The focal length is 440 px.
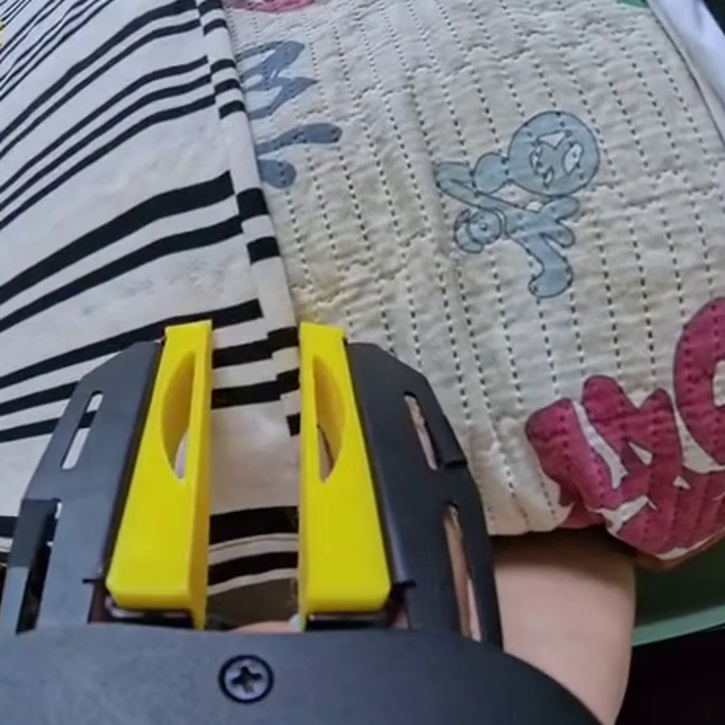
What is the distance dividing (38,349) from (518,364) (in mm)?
317

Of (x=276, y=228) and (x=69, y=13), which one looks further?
(x=69, y=13)

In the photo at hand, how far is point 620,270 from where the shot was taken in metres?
0.193

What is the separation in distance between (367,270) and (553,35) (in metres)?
0.176

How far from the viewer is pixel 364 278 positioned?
224 millimetres

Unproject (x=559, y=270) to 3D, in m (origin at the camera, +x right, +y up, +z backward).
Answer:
(0.095, 0.042, -0.202)

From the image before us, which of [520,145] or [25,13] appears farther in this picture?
[25,13]

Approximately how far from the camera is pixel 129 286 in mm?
248

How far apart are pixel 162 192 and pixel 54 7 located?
363 mm

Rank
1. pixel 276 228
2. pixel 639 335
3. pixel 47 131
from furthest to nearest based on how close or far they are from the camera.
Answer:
pixel 47 131 → pixel 276 228 → pixel 639 335

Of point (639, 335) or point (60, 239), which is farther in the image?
point (60, 239)

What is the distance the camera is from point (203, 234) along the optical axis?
0.778 ft

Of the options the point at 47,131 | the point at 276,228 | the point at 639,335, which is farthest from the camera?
the point at 47,131

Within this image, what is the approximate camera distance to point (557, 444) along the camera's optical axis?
20.2cm

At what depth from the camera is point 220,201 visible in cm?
23.5

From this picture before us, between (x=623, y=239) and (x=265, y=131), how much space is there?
20.4 cm

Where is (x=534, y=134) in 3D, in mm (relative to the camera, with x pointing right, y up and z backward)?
(93, 113, -204)

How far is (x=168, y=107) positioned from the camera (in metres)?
0.251

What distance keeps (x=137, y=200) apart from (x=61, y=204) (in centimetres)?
8.4

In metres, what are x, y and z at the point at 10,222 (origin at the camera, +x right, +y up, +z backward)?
(-0.301, 0.123, -0.287)

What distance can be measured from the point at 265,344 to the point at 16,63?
470mm

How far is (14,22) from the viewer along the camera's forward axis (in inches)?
13.42

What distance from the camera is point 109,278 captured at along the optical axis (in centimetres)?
25.2
